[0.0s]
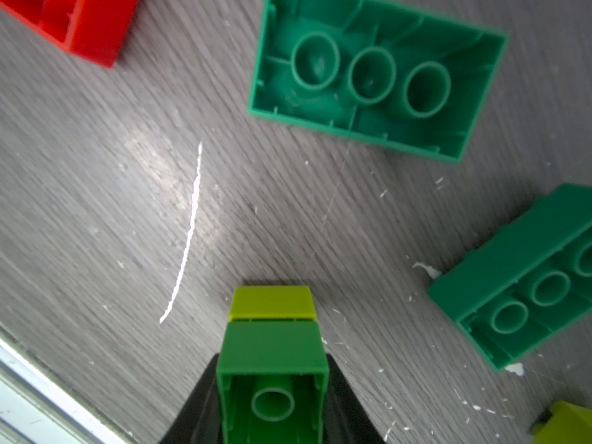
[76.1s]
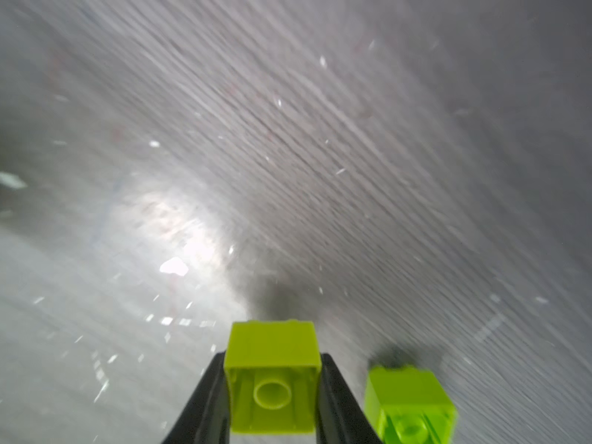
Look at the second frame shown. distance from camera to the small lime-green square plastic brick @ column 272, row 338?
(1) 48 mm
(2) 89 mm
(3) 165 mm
2
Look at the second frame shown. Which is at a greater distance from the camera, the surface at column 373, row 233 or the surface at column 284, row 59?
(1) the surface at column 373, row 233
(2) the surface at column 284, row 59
1
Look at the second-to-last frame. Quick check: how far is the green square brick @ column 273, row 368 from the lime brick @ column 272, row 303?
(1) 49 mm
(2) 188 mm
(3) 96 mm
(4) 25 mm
4
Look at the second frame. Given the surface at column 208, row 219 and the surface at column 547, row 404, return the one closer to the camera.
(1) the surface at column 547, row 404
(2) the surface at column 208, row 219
2
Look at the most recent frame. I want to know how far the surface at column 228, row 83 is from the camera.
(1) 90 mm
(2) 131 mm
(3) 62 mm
1
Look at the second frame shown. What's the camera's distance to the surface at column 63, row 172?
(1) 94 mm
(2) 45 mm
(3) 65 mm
1
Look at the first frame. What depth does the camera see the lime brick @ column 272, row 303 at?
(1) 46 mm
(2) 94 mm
2
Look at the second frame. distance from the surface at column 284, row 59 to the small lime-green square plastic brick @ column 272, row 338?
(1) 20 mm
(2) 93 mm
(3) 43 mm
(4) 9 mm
2
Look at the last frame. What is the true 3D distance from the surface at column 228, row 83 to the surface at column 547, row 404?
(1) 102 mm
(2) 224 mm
2
